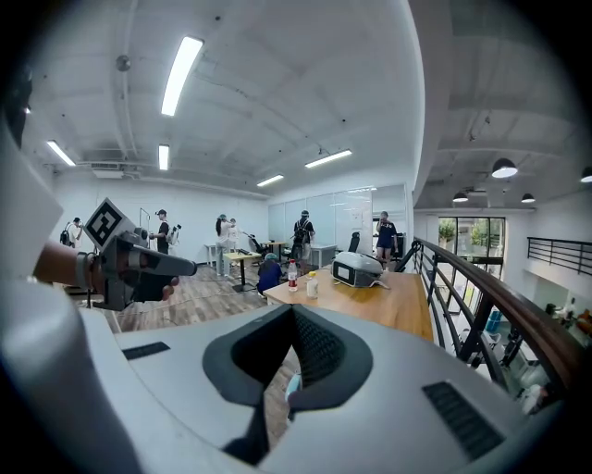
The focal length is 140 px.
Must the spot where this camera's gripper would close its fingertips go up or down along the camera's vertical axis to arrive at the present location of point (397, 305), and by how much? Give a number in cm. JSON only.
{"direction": "down", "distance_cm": 34.4}

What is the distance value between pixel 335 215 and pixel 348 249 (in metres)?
1.11

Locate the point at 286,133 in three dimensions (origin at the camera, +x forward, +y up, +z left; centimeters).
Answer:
(320.5, 268.3, 22.6)

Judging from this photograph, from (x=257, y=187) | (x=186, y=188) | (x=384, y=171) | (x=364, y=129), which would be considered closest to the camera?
(x=364, y=129)

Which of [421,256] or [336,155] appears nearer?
[421,256]

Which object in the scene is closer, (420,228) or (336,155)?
(336,155)

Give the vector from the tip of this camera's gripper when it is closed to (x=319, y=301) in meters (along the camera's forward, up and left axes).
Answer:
(0.699, -0.353, -0.159)

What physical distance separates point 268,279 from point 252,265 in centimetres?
270.8

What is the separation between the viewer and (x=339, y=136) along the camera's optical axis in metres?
3.09

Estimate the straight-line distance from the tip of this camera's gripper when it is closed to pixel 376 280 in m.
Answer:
1.07

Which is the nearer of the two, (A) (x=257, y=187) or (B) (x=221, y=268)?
(B) (x=221, y=268)

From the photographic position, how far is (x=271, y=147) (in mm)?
3810

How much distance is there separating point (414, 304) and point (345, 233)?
3.47 meters

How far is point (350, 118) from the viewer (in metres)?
2.51

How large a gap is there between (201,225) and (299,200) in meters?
3.71

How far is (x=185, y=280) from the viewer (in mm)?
2876

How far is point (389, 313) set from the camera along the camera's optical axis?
1.918 feet

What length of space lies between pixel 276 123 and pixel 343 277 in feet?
11.79

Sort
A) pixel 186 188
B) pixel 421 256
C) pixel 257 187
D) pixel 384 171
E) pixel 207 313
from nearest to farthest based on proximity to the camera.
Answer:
pixel 207 313 < pixel 421 256 < pixel 384 171 < pixel 186 188 < pixel 257 187

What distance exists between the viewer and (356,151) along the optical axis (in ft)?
11.42

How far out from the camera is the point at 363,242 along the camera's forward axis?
142.25 inches

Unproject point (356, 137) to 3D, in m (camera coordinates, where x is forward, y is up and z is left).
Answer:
(3.004, 2.535, -1.596)

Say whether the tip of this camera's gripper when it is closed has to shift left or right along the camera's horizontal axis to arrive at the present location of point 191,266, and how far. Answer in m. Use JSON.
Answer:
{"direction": "left", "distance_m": 0.155}

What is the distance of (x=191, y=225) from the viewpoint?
4.21 m

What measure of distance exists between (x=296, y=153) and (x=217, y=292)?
14.145ft

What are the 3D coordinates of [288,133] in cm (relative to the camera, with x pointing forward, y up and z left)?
(320.4, 268.1, 17.7)

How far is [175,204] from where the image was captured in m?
3.79
